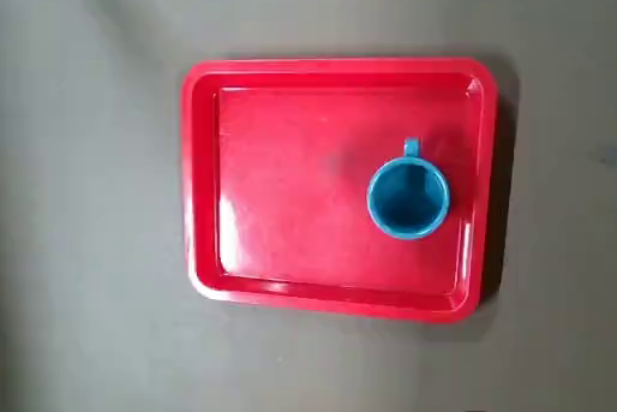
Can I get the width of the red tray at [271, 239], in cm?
about 35.7 cm
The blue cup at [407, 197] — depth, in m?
about 0.495 m
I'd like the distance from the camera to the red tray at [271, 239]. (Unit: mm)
about 543 mm
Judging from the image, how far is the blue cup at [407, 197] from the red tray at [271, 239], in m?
about 0.166 m
